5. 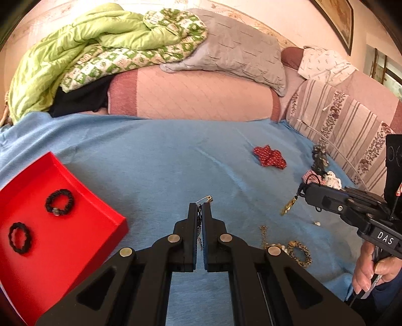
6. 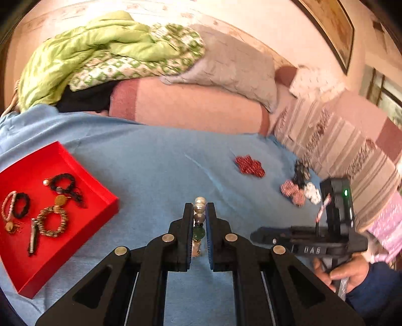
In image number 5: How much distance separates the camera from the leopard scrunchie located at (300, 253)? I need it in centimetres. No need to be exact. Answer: 20
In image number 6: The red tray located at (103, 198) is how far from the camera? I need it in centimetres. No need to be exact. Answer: 22
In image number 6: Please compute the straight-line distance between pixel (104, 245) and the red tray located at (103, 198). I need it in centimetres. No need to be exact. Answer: 9
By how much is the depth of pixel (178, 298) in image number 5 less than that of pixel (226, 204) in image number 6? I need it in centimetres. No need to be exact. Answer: 19
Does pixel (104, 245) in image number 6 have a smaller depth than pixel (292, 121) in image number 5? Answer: yes
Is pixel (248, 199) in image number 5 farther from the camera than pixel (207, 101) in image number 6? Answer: no
